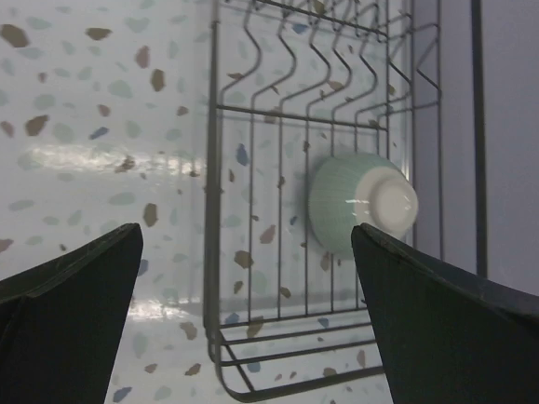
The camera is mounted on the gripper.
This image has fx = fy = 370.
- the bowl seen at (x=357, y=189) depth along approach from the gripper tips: 12.4 cm
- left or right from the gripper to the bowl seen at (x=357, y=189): right
